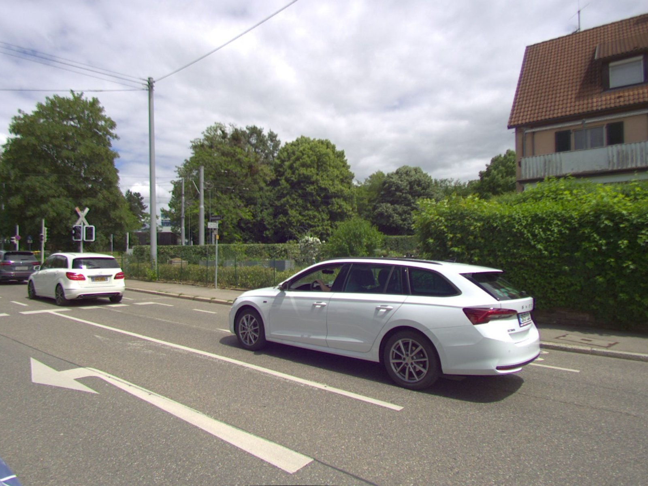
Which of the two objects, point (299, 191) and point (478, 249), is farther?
point (299, 191)

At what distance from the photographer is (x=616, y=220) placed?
8101 mm

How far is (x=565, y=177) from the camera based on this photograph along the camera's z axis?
14887mm

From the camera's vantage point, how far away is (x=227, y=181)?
47251 millimetres

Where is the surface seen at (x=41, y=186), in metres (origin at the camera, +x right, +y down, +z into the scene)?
(-26.92, -5.19, 36.63)

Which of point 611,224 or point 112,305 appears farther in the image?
point 112,305

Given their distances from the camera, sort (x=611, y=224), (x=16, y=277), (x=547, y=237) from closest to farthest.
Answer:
1. (x=611, y=224)
2. (x=547, y=237)
3. (x=16, y=277)

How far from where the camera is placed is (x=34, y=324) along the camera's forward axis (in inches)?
321

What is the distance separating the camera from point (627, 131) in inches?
671

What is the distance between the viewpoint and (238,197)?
53.2 meters

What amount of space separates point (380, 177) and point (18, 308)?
68.3 m

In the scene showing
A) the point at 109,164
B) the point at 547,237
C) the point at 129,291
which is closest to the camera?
the point at 547,237

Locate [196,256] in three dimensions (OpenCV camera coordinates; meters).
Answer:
(-8.74, 0.87, 27.06)

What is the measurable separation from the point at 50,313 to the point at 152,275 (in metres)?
10.0

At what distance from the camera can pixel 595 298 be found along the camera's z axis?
27.0 ft

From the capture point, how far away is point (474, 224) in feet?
31.4

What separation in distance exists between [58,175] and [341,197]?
106 feet

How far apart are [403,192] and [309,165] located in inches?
901

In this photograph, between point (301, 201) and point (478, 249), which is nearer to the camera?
point (478, 249)

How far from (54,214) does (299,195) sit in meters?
27.0

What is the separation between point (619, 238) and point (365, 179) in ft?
230

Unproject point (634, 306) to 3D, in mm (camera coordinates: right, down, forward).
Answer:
(5775, 1153, 7990)

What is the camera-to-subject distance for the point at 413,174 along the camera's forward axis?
7050 centimetres
